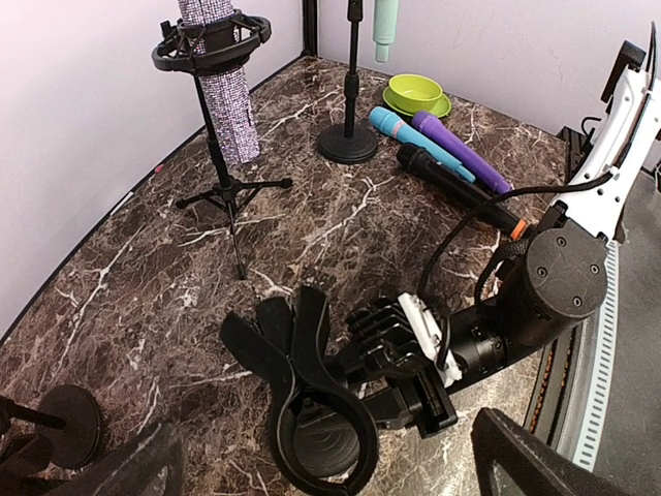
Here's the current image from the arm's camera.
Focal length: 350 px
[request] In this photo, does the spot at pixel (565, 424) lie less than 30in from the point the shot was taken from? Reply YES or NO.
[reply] YES.
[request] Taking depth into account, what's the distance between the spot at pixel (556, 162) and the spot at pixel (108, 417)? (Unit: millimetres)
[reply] 895mm.
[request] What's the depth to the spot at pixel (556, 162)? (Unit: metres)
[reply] 0.619m.
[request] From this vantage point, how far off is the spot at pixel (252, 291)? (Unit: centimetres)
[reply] 46.1cm.
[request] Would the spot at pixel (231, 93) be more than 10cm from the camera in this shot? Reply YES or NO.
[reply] YES.
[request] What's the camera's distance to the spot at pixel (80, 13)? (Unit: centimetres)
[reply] 35.0cm.
